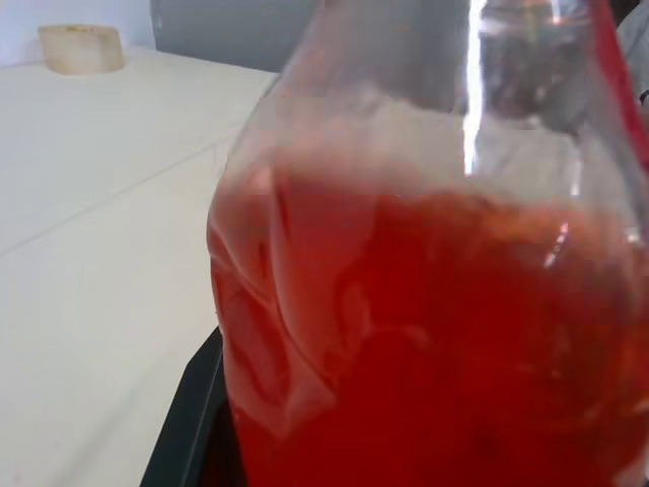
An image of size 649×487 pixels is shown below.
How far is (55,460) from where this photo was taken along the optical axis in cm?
15.5

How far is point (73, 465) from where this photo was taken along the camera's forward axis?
0.154 meters

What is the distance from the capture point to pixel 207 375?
0.224 feet

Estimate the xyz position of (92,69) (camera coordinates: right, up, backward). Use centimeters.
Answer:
(-37.2, 27.8, -62.7)

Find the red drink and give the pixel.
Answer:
[436, 386]

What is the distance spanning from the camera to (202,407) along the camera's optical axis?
2.50 inches

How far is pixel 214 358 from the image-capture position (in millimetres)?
71

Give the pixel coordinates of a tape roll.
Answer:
[82, 49]

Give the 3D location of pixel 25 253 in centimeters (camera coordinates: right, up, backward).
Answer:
(-19.5, -0.6, -25.5)

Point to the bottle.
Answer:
(426, 305)

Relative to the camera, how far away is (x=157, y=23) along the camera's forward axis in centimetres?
84.9

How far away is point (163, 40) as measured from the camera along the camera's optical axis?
0.864 m

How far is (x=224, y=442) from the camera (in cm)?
6.1

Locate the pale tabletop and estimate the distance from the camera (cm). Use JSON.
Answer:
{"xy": [92, 224], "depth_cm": 28.6}
